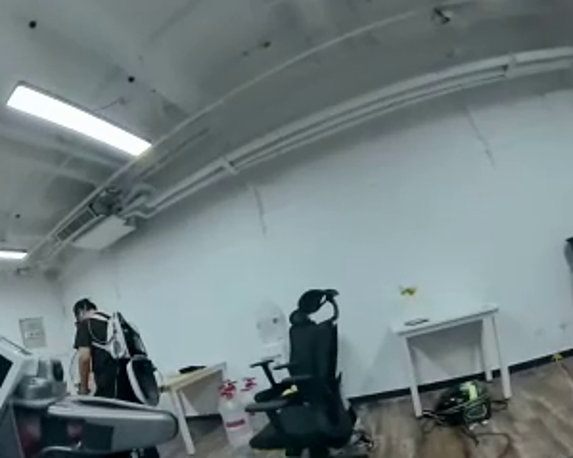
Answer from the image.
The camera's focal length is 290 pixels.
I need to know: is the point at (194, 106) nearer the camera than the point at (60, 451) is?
No
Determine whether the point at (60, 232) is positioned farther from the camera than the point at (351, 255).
Yes
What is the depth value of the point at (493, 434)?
From where the picture was taken, the point at (493, 434) is about 1.33 meters away.
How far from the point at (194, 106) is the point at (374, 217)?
distance from the point at (374, 217) to the point at (194, 106) is roughly 2.28 meters
